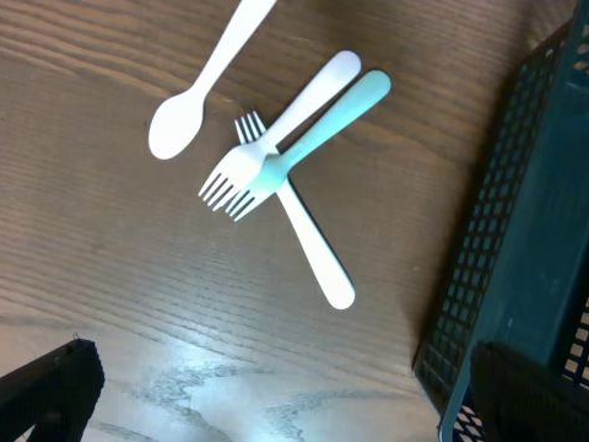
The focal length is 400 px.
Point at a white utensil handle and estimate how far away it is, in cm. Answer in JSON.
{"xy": [329, 270], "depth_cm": 30.5}
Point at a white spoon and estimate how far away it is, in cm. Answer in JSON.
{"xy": [176, 123], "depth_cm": 29.5}
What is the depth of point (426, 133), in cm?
30.9
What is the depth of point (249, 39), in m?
0.301
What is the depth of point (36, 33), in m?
0.292
